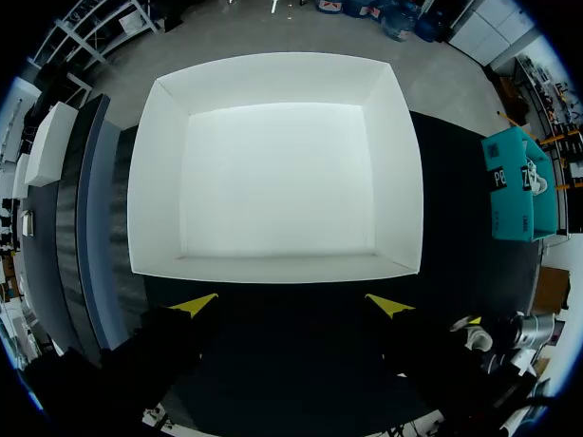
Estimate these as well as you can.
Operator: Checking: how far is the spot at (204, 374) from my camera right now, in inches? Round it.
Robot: About 13 in.
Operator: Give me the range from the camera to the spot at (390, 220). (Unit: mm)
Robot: About 287 mm.
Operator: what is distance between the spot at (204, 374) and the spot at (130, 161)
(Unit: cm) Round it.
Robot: About 54 cm.
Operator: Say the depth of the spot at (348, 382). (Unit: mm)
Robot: About 337 mm.
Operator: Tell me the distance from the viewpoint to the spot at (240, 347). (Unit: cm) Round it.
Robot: About 34 cm.
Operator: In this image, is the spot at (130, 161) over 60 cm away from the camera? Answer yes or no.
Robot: No.
